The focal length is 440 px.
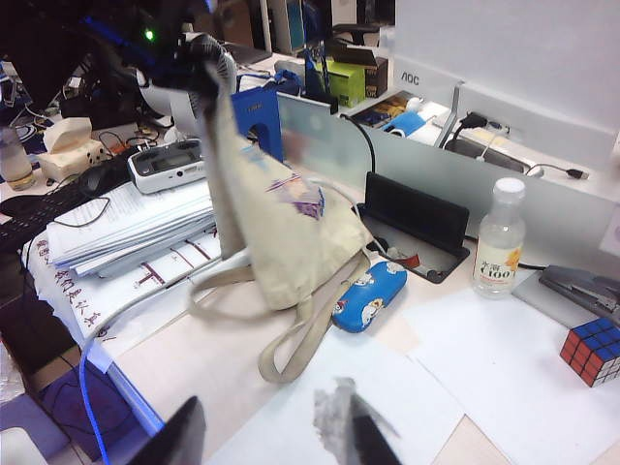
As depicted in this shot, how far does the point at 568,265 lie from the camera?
0.728 meters

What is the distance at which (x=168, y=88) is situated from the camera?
54.4cm

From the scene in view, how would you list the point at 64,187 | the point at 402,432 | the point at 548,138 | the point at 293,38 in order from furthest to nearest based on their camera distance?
the point at 293,38, the point at 64,187, the point at 548,138, the point at 402,432

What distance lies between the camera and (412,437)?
0.555m

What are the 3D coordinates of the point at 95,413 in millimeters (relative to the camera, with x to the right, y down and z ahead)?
(-631, 522, 1269)

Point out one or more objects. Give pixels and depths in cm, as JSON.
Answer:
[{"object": "bag", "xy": [282, 218], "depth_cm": 69.4}]

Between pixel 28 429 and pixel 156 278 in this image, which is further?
pixel 28 429

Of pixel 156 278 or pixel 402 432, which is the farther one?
pixel 156 278

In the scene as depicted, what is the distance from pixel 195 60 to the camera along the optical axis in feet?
1.756

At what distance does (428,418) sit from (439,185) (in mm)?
432

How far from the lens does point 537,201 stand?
0.709 metres

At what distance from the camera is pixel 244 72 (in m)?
1.703

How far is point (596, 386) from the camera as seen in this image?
58.7cm

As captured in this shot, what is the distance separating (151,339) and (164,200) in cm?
30.4

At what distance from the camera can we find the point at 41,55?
3.292 ft

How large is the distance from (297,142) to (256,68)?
2.614 ft

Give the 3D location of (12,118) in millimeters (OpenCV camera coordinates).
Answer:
(-1048, -388, 1524)

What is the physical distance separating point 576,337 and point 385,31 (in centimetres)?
97.0
